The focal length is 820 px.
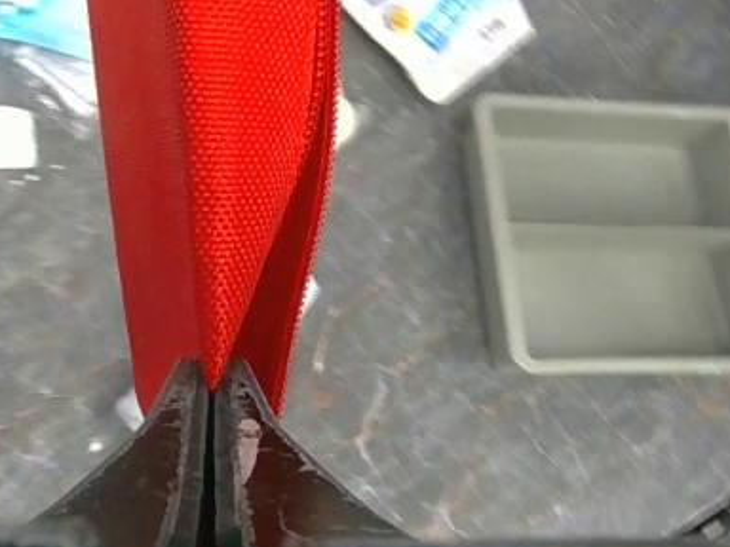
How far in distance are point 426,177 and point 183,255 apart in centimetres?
33.1

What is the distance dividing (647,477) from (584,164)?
0.17m

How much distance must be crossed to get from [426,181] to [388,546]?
41.7 cm

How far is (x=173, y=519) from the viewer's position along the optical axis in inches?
3.01

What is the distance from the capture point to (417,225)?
43.6cm

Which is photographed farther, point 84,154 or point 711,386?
point 711,386

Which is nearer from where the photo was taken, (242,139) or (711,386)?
(242,139)

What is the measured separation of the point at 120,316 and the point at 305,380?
0.09m

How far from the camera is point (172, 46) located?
0.12 m

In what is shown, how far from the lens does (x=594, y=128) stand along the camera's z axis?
0.47 meters

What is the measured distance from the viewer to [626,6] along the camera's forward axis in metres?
0.53

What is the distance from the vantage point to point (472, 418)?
16.25 inches

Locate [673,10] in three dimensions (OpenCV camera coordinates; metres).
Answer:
(0.186, -0.162, 0.541)

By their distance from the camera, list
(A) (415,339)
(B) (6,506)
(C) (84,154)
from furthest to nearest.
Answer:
1. (A) (415,339)
2. (C) (84,154)
3. (B) (6,506)

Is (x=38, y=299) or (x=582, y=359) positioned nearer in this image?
(x=38, y=299)

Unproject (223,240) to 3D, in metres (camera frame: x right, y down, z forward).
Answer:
(-0.022, -0.005, 0.123)

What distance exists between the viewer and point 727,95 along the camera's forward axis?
53.3 centimetres

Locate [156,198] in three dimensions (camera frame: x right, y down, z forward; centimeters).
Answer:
(-3.4, -1.2, 13.0)

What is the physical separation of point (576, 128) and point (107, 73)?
1.200ft

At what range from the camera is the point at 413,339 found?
1.364 feet

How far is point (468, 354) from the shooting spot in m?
0.42

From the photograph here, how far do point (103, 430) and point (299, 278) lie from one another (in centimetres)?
24.9

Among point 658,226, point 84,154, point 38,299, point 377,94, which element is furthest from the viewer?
point 658,226
